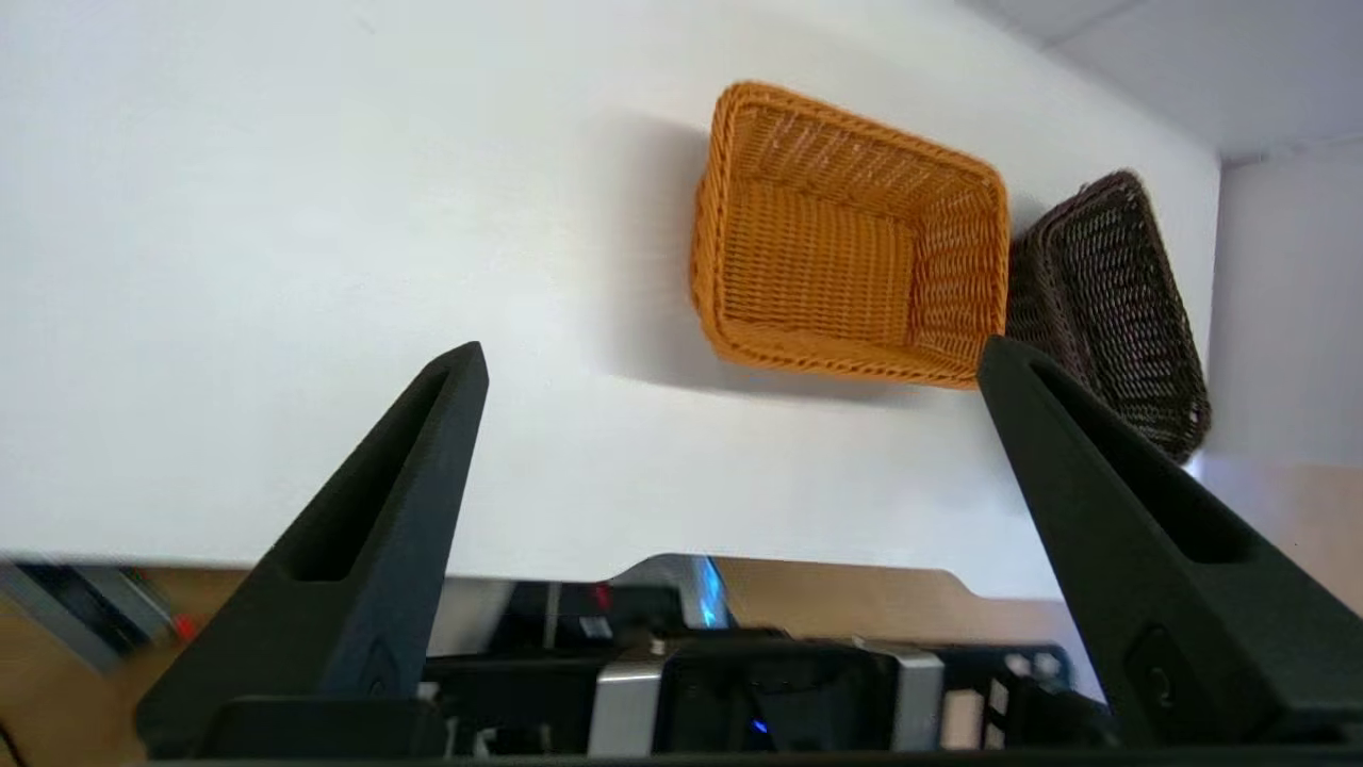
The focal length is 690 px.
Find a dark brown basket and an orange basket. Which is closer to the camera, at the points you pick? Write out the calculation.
Dark brown basket: pixel (1095, 305), depth ≈ 72.0 cm
Orange basket: pixel (849, 246), depth ≈ 62.1 cm
Depths: 62.1 < 72.0
Closer: orange basket
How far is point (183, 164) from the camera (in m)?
0.395
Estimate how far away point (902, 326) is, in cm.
65.0
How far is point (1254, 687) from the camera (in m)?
0.066
